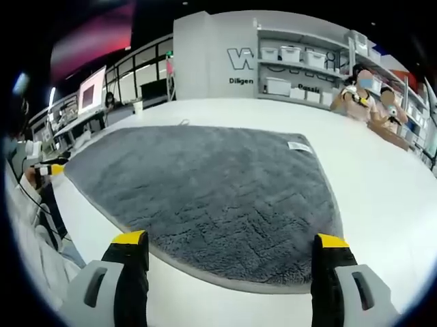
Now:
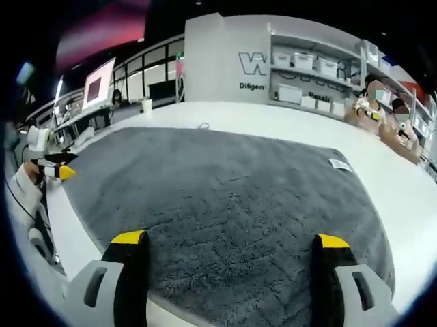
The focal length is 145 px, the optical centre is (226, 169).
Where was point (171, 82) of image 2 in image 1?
[162, 81]
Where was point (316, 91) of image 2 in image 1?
[305, 83]
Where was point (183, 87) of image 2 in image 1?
[174, 86]
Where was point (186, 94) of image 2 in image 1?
[176, 92]
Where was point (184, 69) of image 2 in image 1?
[173, 68]
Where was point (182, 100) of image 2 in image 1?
[174, 99]
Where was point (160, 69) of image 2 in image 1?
[151, 68]
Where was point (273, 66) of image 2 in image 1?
[261, 60]
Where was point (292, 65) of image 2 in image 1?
[280, 58]
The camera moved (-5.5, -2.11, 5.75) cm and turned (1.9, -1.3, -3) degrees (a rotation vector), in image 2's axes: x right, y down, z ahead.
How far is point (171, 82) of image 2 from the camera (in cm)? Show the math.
Match in image 1: (162, 81)
Lens distortion: too large to triangulate
Depth by eye ≈ 269.6 cm
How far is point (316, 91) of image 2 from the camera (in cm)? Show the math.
Match in image 1: (305, 83)
Lens distortion: too large to triangulate
Depth by eye ≈ 194.7 cm
